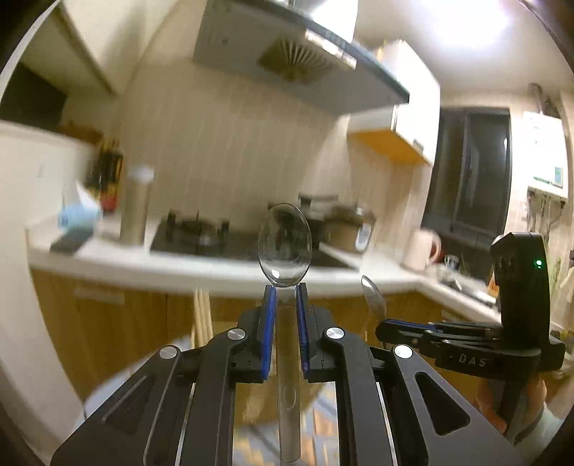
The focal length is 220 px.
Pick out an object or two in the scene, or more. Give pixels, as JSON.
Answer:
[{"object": "clear plastic spoon", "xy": [284, 244]}]

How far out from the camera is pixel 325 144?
1.177 m

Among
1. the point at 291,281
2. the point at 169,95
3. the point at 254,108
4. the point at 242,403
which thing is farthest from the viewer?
the point at 254,108

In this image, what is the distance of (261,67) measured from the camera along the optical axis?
794 mm

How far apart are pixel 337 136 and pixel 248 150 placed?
0.562 metres

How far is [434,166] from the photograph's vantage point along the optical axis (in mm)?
1510

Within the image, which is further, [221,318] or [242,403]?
[221,318]

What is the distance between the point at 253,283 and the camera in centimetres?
51.8

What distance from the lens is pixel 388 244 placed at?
58.57 inches

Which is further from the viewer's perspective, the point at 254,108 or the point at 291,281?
the point at 254,108

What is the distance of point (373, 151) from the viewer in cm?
135.5

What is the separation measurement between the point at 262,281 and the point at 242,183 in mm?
641

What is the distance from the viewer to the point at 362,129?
1115mm

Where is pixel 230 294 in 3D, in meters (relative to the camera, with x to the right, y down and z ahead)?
(-0.134, 0.134, 0.499)

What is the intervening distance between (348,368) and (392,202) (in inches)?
64.59

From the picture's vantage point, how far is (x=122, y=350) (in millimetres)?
405

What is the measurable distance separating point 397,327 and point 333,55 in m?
0.782

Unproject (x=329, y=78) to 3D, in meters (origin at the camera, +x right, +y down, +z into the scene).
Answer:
(0.188, -0.706, 0.776)
